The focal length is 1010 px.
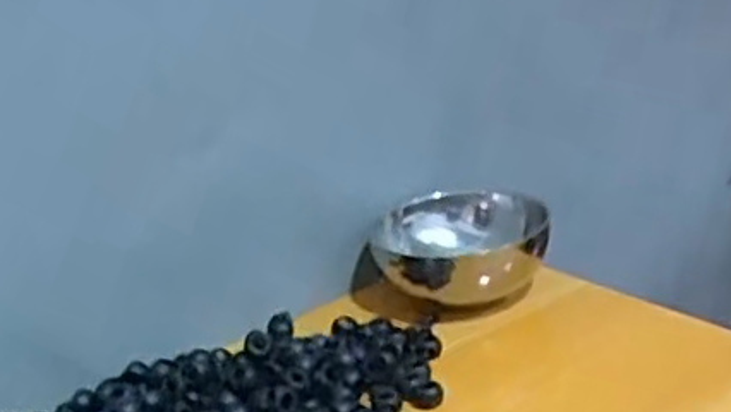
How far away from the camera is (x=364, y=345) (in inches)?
24.94

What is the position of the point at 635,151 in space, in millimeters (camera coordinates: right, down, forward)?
(324, -65, 1196)

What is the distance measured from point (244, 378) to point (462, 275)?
0.165 metres

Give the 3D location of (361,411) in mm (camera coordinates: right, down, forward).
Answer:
(-2, 115, 567)

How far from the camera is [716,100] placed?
116.9cm

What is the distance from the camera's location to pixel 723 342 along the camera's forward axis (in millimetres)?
604

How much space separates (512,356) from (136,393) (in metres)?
0.222

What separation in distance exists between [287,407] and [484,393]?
115mm

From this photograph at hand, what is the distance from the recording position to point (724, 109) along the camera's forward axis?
1.189 metres

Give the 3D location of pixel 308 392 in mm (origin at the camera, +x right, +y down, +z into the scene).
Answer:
(-32, 107, 582)

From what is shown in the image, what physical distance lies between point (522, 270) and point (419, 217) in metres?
0.091

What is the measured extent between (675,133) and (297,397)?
2.521 feet

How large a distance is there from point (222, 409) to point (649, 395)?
0.815 ft

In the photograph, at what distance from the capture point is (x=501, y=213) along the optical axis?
72.0 centimetres

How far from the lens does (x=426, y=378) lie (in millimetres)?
600

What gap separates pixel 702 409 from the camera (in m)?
0.556

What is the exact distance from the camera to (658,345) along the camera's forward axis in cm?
61.7

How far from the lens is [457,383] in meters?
0.599
